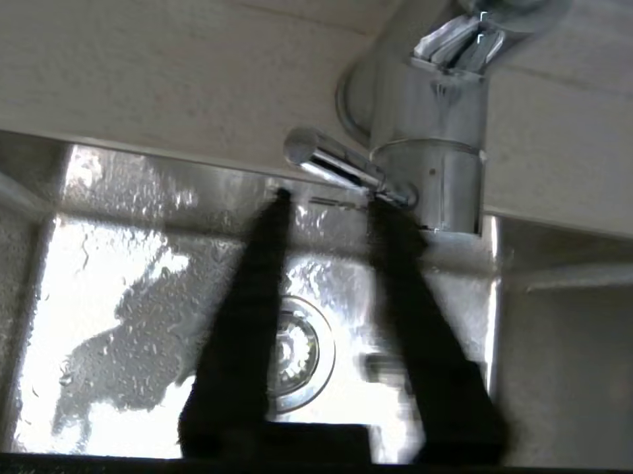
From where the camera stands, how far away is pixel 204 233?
0.403 metres

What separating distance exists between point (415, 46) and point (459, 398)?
0.408 ft

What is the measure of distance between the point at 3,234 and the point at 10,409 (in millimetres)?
157

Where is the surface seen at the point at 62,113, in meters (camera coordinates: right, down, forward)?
(-0.125, -0.061, 0.206)

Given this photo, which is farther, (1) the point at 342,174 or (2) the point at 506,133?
(2) the point at 506,133

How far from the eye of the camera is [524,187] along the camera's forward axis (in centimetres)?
25.8

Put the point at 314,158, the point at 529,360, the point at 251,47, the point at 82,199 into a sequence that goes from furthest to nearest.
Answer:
the point at 529,360 → the point at 82,199 → the point at 251,47 → the point at 314,158

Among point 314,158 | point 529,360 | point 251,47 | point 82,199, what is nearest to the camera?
point 314,158

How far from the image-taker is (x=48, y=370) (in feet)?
1.203

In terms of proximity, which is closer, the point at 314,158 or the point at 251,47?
the point at 314,158

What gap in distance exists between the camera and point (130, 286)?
391mm

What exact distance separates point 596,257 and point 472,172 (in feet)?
0.751

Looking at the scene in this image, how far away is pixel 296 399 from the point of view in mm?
420

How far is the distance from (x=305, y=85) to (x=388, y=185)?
100 mm

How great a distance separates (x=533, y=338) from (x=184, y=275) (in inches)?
13.01

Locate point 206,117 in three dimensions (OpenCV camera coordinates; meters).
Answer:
(-0.056, -0.061, 0.220)

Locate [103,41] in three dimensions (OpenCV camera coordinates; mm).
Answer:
(-106, -98, 211)

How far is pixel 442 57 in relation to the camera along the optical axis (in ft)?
0.509

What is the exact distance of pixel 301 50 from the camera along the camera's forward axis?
0.233 meters

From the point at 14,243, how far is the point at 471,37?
0.363 meters

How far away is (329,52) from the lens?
0.237 m

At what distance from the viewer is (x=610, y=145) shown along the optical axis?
27.1 centimetres

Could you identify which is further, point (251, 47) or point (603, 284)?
point (603, 284)
